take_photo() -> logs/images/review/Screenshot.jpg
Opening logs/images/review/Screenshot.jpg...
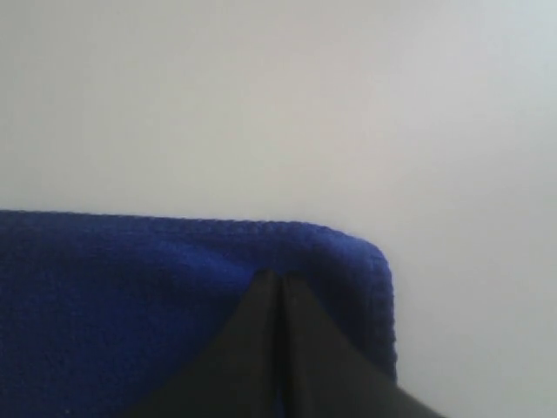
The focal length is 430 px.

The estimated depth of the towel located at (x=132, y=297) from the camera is 128 mm.
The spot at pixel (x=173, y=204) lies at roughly 133 mm from the camera.
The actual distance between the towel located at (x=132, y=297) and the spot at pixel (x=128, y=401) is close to 29 mm.
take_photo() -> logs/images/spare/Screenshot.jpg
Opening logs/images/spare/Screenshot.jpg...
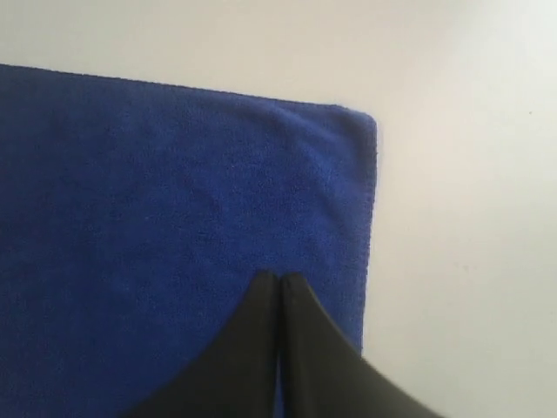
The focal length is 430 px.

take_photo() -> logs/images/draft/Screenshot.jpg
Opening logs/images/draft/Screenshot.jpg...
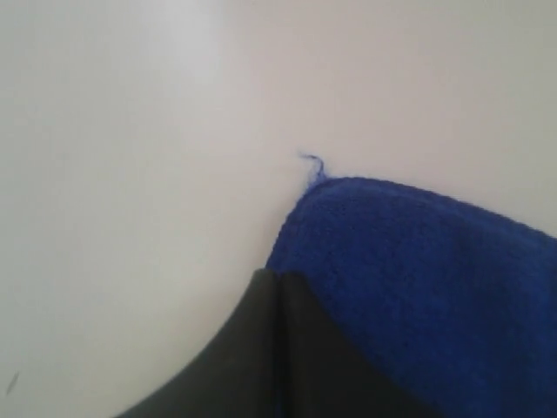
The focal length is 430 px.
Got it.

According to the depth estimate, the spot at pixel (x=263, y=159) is 154 mm from the camera.
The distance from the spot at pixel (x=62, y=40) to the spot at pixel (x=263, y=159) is 119 mm.
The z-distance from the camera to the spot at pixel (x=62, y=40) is 200 mm.
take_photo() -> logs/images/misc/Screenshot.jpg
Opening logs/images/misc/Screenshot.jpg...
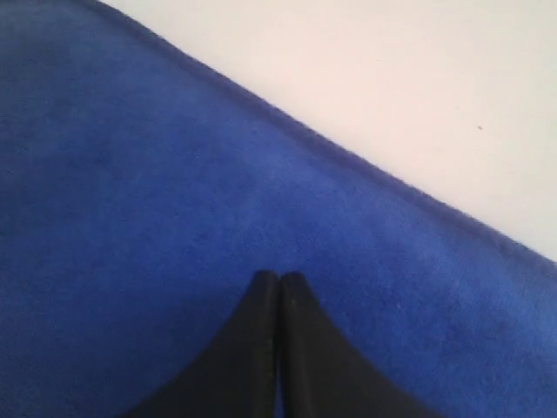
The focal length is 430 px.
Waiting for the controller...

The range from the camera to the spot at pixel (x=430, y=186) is 147 mm.
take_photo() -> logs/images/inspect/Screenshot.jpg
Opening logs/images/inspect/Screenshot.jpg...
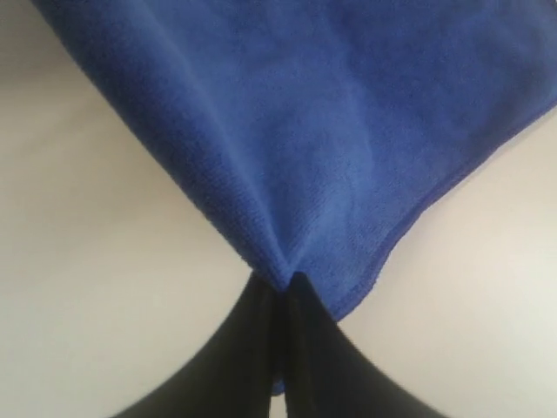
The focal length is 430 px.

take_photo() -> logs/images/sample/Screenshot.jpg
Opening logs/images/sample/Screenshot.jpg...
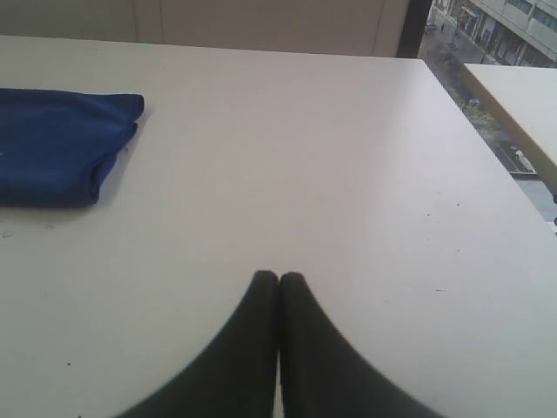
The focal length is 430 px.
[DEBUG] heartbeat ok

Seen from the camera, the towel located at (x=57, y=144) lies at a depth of 418 mm.
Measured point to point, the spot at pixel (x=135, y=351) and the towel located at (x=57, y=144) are 244 mm apart.
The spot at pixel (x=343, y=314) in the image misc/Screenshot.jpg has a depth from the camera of 129 mm.
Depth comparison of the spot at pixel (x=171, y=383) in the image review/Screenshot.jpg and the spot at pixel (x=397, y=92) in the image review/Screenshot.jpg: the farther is the spot at pixel (x=397, y=92) in the image review/Screenshot.jpg.
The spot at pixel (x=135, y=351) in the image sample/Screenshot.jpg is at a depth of 265 mm.
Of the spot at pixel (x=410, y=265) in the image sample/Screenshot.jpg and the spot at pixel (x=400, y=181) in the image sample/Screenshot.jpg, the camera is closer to the spot at pixel (x=410, y=265) in the image sample/Screenshot.jpg.
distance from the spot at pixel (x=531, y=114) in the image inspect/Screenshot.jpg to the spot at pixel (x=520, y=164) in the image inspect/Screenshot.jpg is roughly 31 mm
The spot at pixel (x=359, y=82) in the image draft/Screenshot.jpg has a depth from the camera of 165 mm.
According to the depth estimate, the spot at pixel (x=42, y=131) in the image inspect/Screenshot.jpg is 233 mm from the camera.
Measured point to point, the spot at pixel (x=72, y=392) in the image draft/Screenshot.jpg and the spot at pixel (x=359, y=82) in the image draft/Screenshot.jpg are 140 mm apart.
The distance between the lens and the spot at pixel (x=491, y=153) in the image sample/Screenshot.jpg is 469 mm.
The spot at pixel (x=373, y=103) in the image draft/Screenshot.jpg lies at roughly 160 mm from the camera.
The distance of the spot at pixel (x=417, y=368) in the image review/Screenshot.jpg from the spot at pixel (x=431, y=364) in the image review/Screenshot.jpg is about 4 mm.
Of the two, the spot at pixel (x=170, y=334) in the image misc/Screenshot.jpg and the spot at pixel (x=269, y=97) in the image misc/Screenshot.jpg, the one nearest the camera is the spot at pixel (x=170, y=334) in the image misc/Screenshot.jpg.
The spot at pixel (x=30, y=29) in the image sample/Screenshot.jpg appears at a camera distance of 852 mm.
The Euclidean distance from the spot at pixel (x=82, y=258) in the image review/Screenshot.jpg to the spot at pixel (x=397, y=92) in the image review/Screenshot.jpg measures 115 mm.
